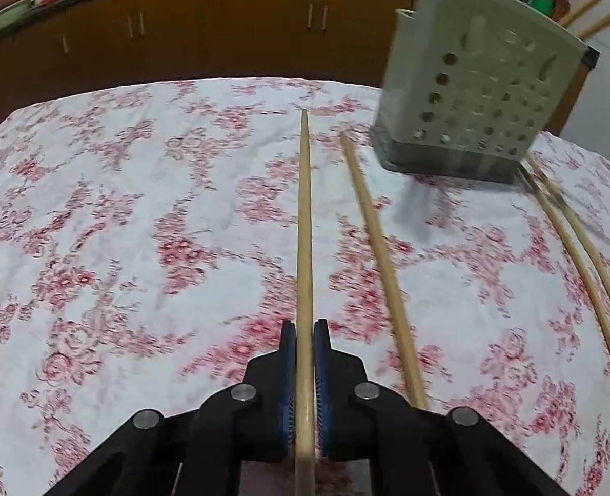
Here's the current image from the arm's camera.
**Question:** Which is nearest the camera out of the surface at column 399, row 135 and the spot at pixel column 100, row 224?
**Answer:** the spot at pixel column 100, row 224

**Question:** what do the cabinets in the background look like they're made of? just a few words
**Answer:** dark brown wood

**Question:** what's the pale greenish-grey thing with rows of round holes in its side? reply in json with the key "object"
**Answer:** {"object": "utensil holder"}

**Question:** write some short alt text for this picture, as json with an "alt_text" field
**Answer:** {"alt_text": "a black two-fingered gripper with a thin wooden stick between its fingers, over a table with a red and white floral cover"}

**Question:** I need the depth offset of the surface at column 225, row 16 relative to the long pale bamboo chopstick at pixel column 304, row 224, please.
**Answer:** roughly 827 millimetres

